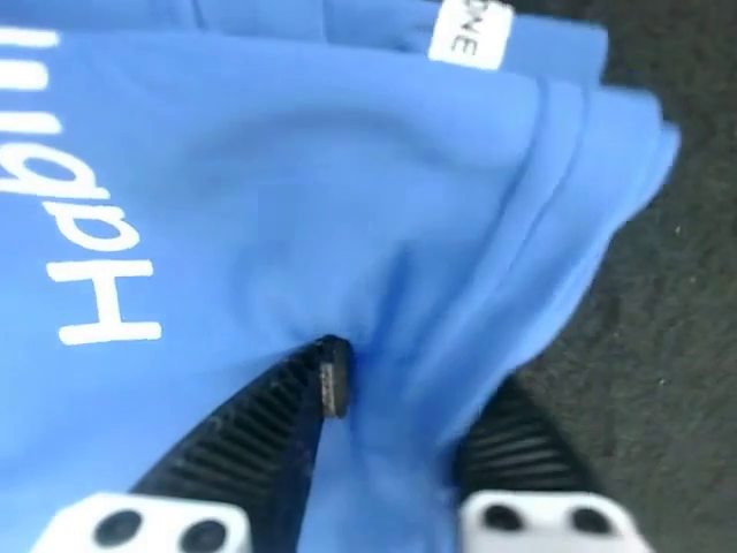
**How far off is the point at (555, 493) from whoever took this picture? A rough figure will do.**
Maybe 0.08 m.

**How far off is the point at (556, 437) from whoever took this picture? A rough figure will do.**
Maybe 0.09 m.

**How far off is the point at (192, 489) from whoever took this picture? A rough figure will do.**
Maybe 0.08 m.

